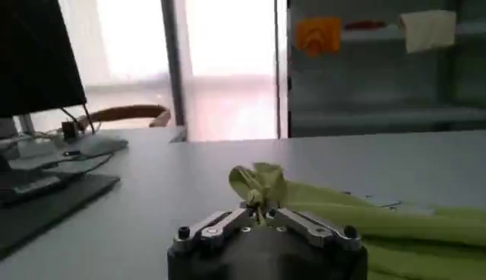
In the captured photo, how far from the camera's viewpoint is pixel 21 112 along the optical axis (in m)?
0.667

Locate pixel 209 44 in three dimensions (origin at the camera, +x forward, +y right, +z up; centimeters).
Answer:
(165.3, -22.9, 65.1)

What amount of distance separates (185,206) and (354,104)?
130.1 cm

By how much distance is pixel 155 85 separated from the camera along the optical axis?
1780 mm

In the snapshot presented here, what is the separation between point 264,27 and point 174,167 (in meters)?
1.371

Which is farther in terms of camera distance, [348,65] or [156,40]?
[156,40]

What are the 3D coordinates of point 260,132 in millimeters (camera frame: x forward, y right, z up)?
(1766, 120, 78)

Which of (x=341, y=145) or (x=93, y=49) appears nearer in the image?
(x=341, y=145)

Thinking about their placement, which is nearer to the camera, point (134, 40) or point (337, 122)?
point (337, 122)

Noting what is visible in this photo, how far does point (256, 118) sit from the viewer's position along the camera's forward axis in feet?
5.726

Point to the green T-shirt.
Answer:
(262, 184)

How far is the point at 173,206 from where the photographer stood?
337 millimetres

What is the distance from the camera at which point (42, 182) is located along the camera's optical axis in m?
0.378

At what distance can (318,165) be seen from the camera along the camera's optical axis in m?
0.445

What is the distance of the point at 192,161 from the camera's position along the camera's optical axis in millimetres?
507

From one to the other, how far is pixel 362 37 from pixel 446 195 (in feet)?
3.047

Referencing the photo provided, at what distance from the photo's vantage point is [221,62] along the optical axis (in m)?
1.674

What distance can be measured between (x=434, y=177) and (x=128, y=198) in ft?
1.507
